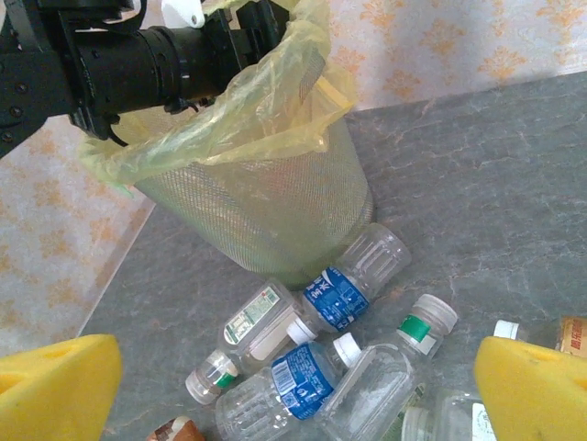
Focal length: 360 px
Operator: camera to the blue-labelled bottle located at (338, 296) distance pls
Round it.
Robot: 15 inches
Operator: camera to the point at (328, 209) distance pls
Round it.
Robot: 15 inches
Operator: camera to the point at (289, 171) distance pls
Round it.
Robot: 13 inches
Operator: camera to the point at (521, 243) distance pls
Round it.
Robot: 15 inches
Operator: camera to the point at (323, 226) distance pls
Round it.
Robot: 15 inches
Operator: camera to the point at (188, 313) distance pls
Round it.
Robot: 21 inches
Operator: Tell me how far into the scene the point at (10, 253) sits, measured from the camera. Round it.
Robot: 24 inches
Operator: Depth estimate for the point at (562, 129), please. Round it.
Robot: 17 inches
